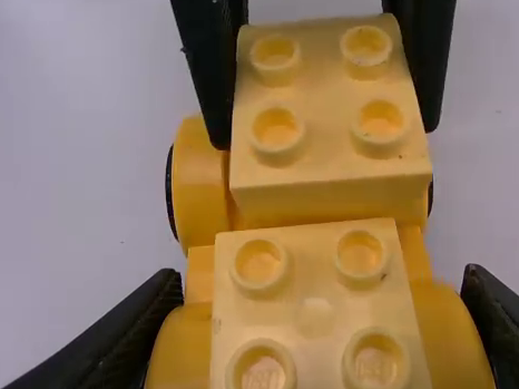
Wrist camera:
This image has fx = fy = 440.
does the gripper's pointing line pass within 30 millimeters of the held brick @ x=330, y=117 No.
